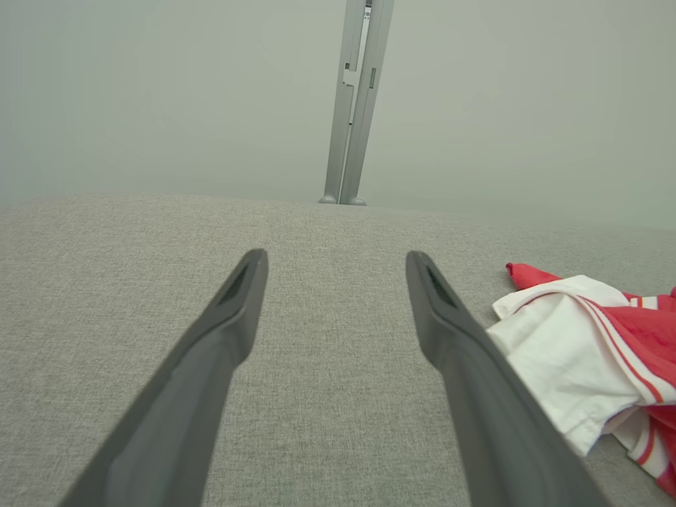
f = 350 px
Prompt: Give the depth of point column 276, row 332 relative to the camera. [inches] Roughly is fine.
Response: 10 in

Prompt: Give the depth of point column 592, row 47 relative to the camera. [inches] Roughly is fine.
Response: 25 in

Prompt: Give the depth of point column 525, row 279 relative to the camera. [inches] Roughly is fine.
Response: 12 in

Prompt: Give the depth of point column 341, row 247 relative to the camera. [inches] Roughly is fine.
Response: 13 in

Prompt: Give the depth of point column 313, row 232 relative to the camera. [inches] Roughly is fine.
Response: 14 in

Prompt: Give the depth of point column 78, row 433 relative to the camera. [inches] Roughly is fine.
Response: 7 in

